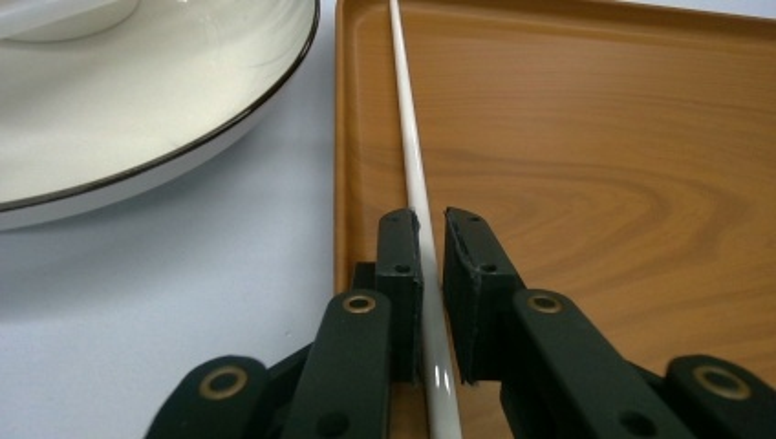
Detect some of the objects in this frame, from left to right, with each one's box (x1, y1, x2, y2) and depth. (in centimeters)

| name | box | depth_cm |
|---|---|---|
| white plate | [0, 0, 318, 230] | 12.7 |
| brown wooden tray | [337, 0, 776, 386] | 15.6 |

